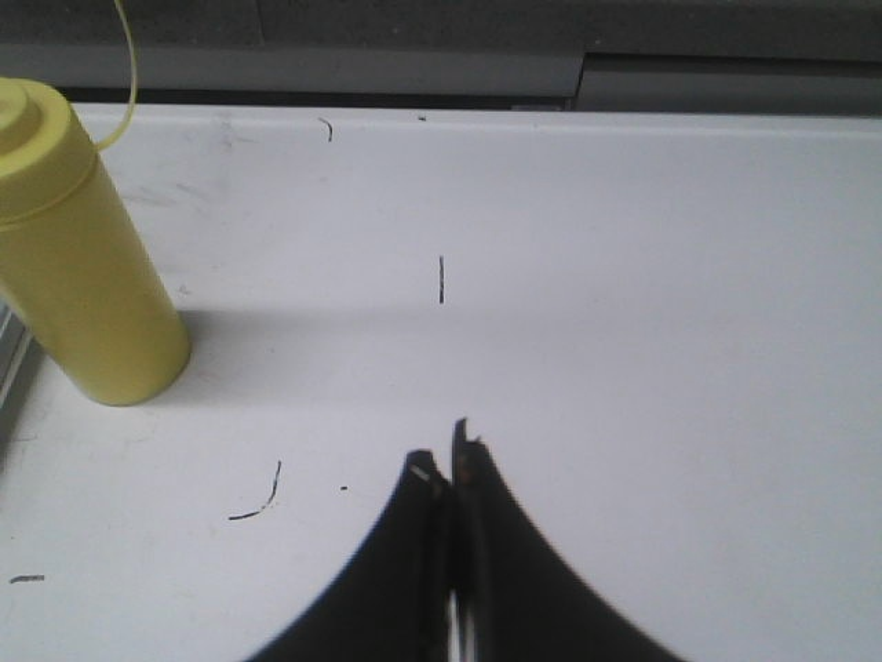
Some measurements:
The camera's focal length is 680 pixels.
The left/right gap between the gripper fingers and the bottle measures 15 centimeters to the left.
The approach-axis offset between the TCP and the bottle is 17 centimeters.
